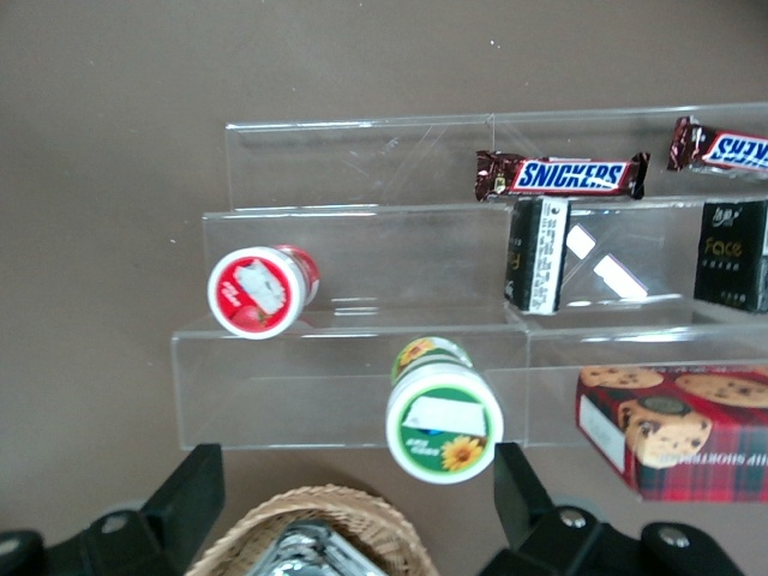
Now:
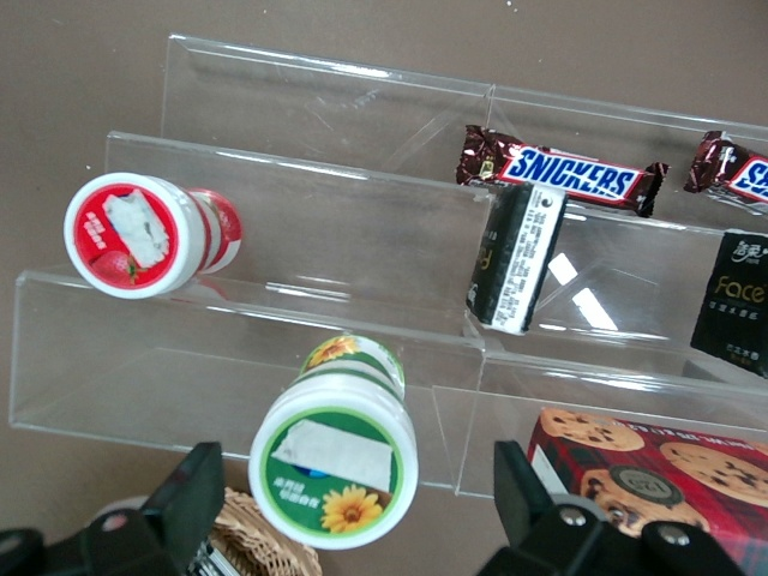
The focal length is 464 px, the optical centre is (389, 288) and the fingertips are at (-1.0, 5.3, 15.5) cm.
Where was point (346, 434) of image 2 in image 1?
[450, 401]
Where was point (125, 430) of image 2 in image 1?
[266, 438]
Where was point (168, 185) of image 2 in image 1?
[275, 251]
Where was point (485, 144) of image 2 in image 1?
[495, 164]
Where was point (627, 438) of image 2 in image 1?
[649, 378]
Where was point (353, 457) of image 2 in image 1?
[457, 416]
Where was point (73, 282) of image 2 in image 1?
[213, 334]
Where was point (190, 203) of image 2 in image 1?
[292, 261]
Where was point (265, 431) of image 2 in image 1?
[395, 409]
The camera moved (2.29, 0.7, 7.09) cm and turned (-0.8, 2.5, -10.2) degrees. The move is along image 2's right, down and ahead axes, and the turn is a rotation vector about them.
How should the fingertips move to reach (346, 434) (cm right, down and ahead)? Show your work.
Same point in image 1: (450, 401)
Lens distortion: small
Without the rotation = (450, 401) rotated by (0.8, -2.5, 10.2) degrees = (409, 401)
Shift in x = 409 - 346 = 63 px
Pixels from centre = 409 - 389 = 20 px
Depth = (focal length * move right - pixels from centre * move ahead) / shift = (464 * 2.29 - 20 * 7.09) / 63 = (1062.56 - 141.8) / 63 = 920.76 / 63 = 14.6 cm
Right of the camera = (x - centre x) * depth / focal length = (346 - 389) * 14.6 / 464 = -1.4 cm
Down from the camera = (y - centre y) * depth / focal length = (434 - 288) * 14.6 / 464 = 4.6 cm
From the fingertips = (right, down, depth) - fingertips = (-1.4, 4.6, 14.6) - (-1.0, 5.3, 15.5) = (-0.4, -0.7, -0.9) cm
If I closed now, would that point be between the fingertips? yes
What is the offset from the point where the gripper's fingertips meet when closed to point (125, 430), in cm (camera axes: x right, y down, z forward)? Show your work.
Same point in image 1: (266, 438)
Lens distortion: small
Without the rotation = (266, 438) rotated by (0.8, -2.5, 10.2) degrees = (220, 407)
Shift in x = 220 - 125 = 95 px
Pixels from centre = 220 - 389 = -169 px
Depth = (focal length * move right - pixels from centre * move ahead) / shift = (464 * 2.29 - (-169) * 7.09) / 95 = (1062.56 - (-1198.21)) / 95 = 2260.77 / 95 = 23.8 cm
Right of the camera: about -13.7 cm
Down from the camera: about 7.4 cm
From the fingertips = (right, down, depth) - fingertips = (-13.7, 7.4, 23.8) - (-1.0, 5.3, 15.5) = (-12.7, 2.1, 8.3) cm
If I closed now, would that point be between the fingertips? no
